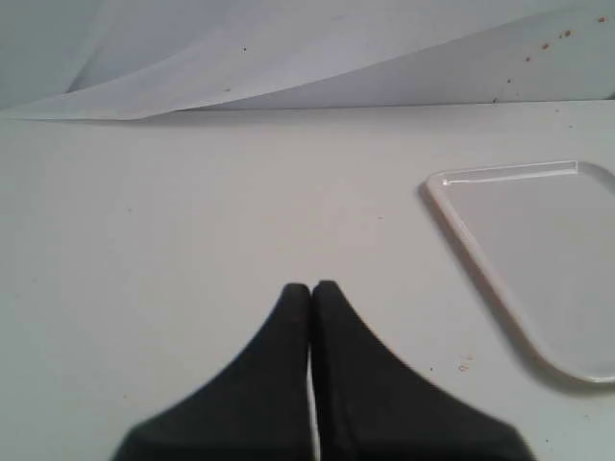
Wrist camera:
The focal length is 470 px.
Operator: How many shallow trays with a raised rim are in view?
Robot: One
Operator: What is the Euclidean distance between point (x=386, y=64) and the spot seen at (x=288, y=59)? Give it in millimeters.
Robot: 149
Operator: Tell me if the spot seen at (x=288, y=59) is nearer to the camera than 380 mm. Write 1 for yes and 0 for no.
Robot: 0
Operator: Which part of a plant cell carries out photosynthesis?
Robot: Photosynthesis takes place in the chloroplasts.
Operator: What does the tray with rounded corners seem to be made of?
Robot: It seems to be made of plastic.
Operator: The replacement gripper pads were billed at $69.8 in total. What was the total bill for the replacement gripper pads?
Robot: $69.8
Operator: What depth does the camera see point (x=25, y=331) at? Give it in millimeters.
Robot: 351
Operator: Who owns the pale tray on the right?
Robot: I can't tell from the photo who owns it.
